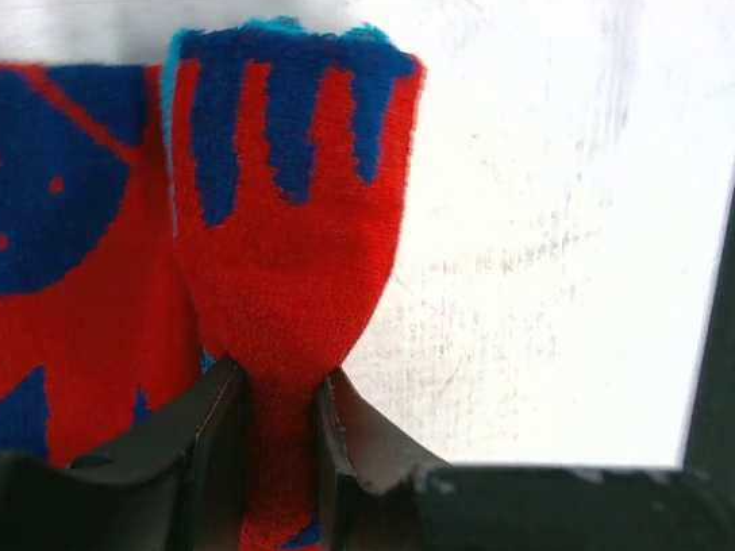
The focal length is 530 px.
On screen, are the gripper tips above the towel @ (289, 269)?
no
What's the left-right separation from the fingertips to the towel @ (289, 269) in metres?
0.003 right
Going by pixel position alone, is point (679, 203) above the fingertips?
yes
